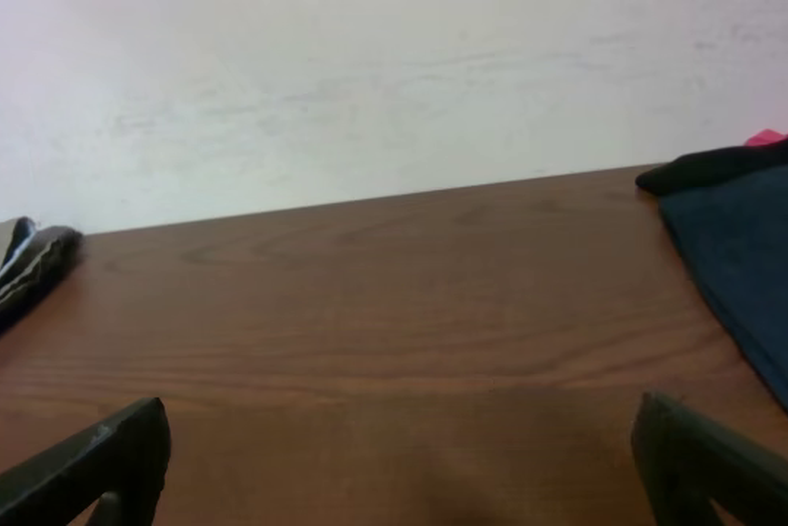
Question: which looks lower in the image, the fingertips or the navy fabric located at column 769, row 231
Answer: the fingertips

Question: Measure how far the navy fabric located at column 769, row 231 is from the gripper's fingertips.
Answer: 0.411 meters

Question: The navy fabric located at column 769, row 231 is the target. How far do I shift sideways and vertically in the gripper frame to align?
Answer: right: 0.295 meters; down: 0.062 meters

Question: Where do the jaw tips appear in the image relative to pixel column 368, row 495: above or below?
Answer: above

